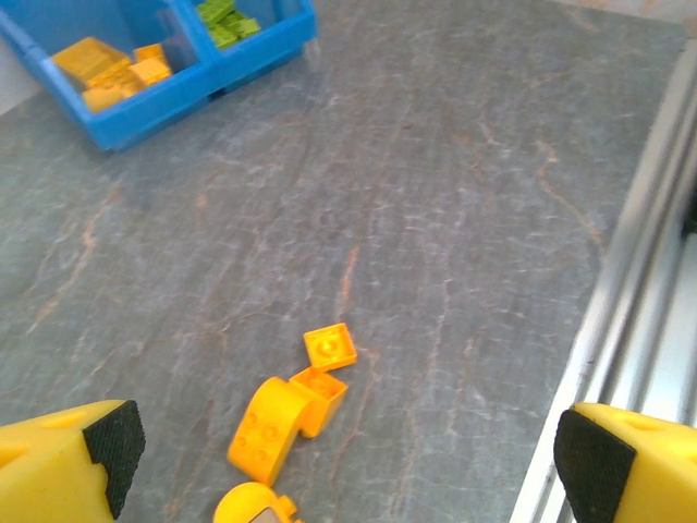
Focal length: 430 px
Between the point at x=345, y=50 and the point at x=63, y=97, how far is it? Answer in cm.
34.6 cm
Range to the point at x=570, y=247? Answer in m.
0.371 m
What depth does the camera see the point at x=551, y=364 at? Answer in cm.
31.4 cm
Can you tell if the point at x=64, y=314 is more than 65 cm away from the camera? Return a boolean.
False
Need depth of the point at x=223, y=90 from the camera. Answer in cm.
53.0 cm
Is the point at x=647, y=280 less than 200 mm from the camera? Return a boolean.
False
